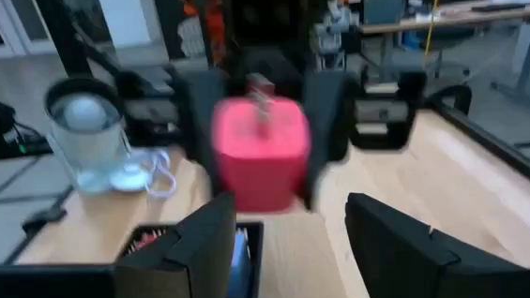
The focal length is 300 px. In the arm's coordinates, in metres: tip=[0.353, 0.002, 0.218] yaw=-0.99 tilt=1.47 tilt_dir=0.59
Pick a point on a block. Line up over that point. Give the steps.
Block: pixel (261, 151)
Spot straight below the gripper: below the image
Offset right in the image ≈ -0.008 m
Offset up in the image ≈ 0.006 m
Image right, in the arm's axes = (cos(yaw), sin(yaw)) = (cos(-0.99), sin(-0.99)) = (0.549, -0.836)
Image up, in the arm's axes = (-sin(yaw), cos(yaw)) = (0.836, 0.549)
Move = offset right · image right + offset up · image up = -0.008 · (0.549, -0.836) + 0.006 · (0.836, 0.549) = (0.001, 0.010) m
New position = tip + move = (0.353, 0.002) + (0.001, 0.010) = (0.354, 0.012) m
Distance to move = √(0.001² + 0.010²) = 0.010 m
Lined up before moving (within 0.02 m)? 0.010 < 0.02, so yes
